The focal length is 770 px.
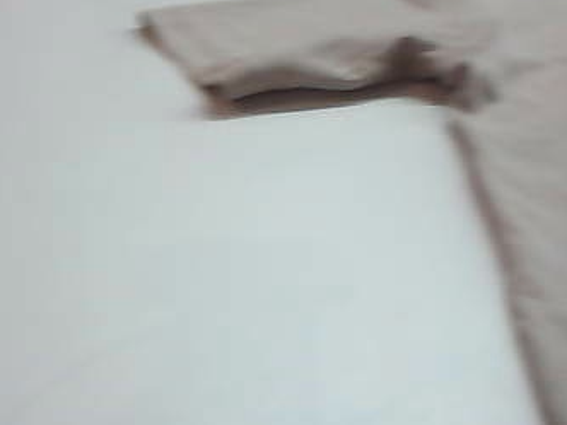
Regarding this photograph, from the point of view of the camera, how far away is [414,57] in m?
0.46

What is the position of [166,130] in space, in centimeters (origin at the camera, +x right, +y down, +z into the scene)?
(-6.3, -4.4, 42.0)

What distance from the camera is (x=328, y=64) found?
1.483 feet

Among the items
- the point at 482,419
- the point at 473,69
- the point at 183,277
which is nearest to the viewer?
the point at 482,419

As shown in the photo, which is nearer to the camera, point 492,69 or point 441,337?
point 441,337

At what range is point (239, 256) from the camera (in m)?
0.33

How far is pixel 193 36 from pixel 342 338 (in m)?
0.30

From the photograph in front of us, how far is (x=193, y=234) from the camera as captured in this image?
1.123 feet

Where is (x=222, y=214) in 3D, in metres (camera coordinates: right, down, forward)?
(-0.028, 0.001, 0.355)

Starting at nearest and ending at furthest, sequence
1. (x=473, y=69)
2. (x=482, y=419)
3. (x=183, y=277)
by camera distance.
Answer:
(x=482, y=419) → (x=183, y=277) → (x=473, y=69)

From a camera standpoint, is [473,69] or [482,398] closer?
[482,398]

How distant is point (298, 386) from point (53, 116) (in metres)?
0.24

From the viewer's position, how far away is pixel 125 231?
34.7cm

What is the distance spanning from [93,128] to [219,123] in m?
0.07

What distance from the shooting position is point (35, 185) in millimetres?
381

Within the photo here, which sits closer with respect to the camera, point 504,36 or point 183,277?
point 183,277

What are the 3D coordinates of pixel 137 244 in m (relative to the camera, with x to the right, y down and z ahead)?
(-0.063, 0.014, 0.338)

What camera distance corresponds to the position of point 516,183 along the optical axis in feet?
1.18

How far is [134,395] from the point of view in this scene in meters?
0.27

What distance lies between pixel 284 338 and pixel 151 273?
0.225ft

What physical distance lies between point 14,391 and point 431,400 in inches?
5.68

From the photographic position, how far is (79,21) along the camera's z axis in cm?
54.9

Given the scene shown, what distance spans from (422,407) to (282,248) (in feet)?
0.33
